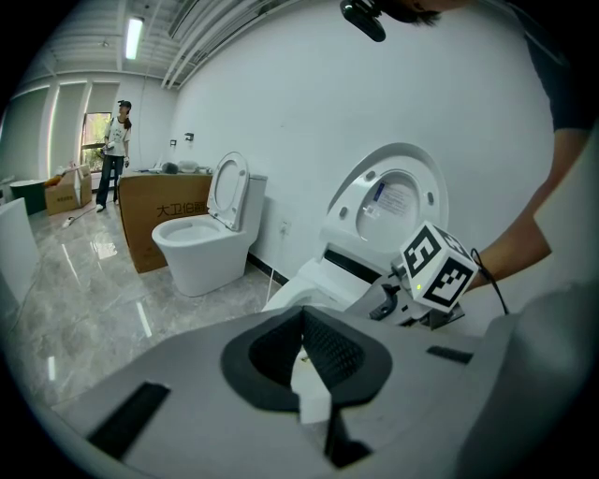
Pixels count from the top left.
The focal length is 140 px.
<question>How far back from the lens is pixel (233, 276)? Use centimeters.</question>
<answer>89.3 centimetres</answer>
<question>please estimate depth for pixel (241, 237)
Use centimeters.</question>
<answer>78.9 centimetres</answer>
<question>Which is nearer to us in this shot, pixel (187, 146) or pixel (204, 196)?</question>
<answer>Pixel (204, 196)</answer>
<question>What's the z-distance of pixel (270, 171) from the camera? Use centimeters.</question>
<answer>85.6 centimetres</answer>
